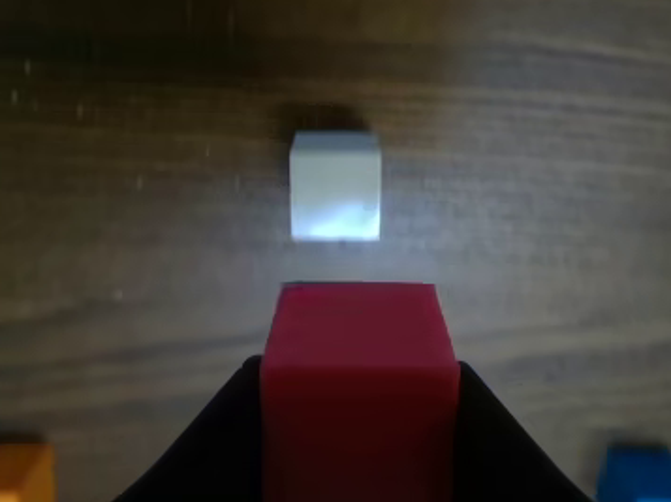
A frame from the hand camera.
In a nearest-first ordering of the red cube located at x=361, y=350 and the white cube located at x=333, y=185 by distance from the camera, would placing the white cube located at x=333, y=185 second be wrong or correct?
Answer:
correct
If depth keying removed only the more distant of the white cube located at x=333, y=185 and the red cube located at x=361, y=350, would the red cube located at x=361, y=350 disappear from the picture?
Answer:
no
If this photo were flipped upside down, would the red cube located at x=361, y=350 appear above the white cube located at x=333, y=185?
Answer:
yes
